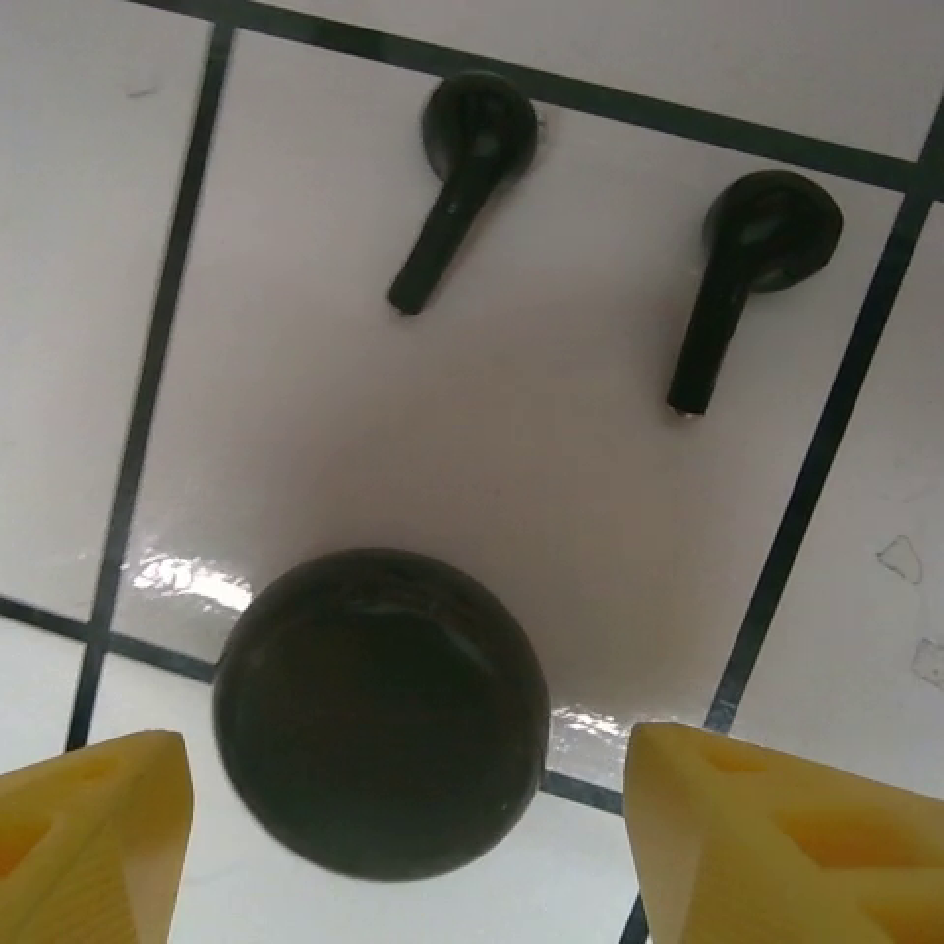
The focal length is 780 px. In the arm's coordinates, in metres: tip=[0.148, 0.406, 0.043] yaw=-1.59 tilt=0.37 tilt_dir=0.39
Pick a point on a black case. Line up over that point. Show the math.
Black case: at (378, 699)
Spot straight below the gripper: (420, 715)
Error right in the image ≈ -0.006 m
Error up in the image ≈ 0.003 m
Image right, in the arm's axes = (cos(yaw), sin(yaw)) = (cos(-1.59), sin(-1.59)) = (-0.019, -1.000)
Image up, in the arm's axes = (-sin(yaw), cos(yaw)) = (1.000, -0.019)
Move = error right * image right + error up * image up = -0.006 * (-0.019, -1.000) + 0.003 * (1.000, -0.019) = (0.003, 0.006) m
Goal = tip + move = (0.148, 0.406) + (0.003, 0.006) = (0.151, 0.412) m
Length of the move = sqrt(0.003^2 + 0.006^2) = 0.007 m
Lined up to begin with (within 0.02 m)? 0.007 < 0.02, so yes
